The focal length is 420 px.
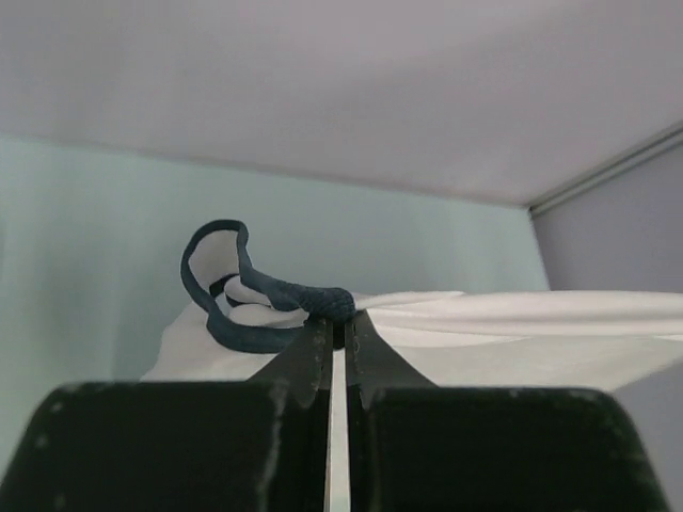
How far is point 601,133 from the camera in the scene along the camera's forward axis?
65.4cm

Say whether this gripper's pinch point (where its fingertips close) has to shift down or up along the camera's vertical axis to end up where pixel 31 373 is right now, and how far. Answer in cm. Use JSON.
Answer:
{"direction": "down", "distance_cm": 10.6}

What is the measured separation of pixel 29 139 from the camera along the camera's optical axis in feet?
1.59

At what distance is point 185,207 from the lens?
1.802 ft

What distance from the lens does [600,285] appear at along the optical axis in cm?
81.5

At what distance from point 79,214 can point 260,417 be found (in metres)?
0.56

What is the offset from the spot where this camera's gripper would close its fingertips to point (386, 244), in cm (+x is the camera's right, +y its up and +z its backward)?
(6.9, 3.6, -53.7)

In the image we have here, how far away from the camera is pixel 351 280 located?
2.080ft

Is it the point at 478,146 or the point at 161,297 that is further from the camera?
the point at 478,146

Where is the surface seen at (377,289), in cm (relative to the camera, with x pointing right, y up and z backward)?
(4.8, -5.3, -64.9)

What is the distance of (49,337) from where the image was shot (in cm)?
43.8

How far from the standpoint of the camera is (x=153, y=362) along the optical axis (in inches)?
18.74

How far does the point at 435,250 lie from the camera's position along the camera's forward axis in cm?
73.3

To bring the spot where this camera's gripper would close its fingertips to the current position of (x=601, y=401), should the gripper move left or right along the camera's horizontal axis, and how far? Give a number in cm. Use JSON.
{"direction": "right", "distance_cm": 2.2}

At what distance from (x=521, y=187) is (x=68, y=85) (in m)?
0.74

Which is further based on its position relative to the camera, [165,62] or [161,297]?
[161,297]

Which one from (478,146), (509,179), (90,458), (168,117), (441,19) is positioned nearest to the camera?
(90,458)

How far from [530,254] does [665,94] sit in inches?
14.34

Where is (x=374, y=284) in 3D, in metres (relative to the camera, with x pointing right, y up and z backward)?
(0.043, -0.044, -0.650)

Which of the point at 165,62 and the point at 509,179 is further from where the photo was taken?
the point at 509,179

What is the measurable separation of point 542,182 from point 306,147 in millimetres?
497

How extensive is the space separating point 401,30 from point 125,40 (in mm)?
259

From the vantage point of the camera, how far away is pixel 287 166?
626 mm

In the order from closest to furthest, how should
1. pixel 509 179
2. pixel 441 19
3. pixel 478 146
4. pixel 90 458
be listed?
pixel 90 458 → pixel 441 19 → pixel 478 146 → pixel 509 179

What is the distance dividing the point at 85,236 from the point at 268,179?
0.25 meters

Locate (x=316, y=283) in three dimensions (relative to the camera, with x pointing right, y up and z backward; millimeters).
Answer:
(-44, -40, -605)

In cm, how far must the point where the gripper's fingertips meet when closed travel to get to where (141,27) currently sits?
35.6
